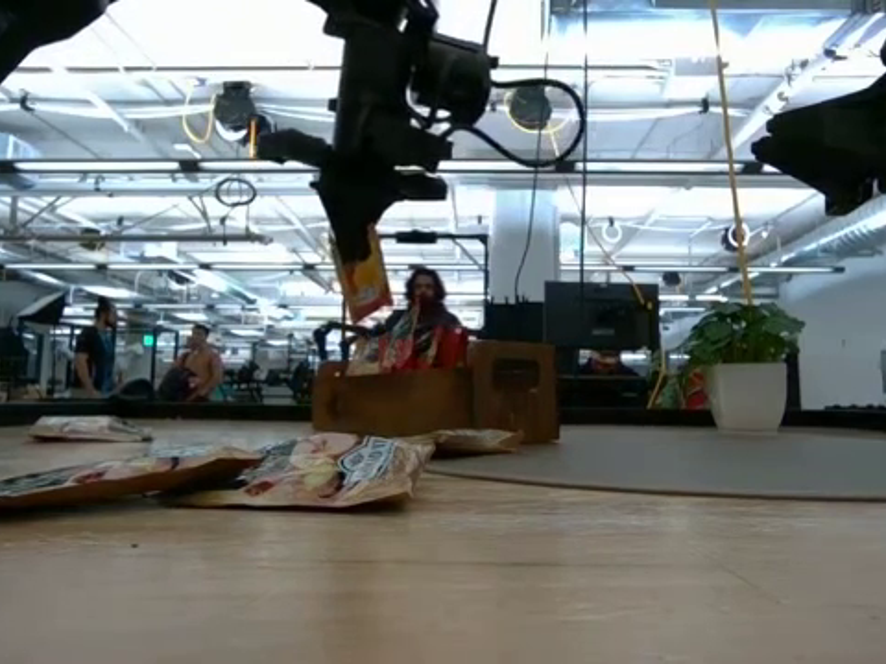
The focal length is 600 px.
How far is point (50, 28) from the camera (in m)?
0.457
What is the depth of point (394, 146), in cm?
47.7
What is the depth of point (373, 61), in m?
0.511
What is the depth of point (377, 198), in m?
0.534
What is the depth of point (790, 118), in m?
0.383
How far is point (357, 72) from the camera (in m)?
0.512
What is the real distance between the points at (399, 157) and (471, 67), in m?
0.131
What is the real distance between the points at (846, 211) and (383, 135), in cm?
36.1
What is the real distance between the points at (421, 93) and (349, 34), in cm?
7.9
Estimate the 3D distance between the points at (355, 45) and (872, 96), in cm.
38.5
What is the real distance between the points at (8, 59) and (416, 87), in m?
0.309
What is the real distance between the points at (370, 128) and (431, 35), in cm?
11.6
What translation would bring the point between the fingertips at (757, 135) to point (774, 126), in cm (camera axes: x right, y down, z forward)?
0.0, 0.1, -2.1
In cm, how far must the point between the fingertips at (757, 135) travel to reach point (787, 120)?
2.6
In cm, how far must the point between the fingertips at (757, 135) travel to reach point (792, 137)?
3.0
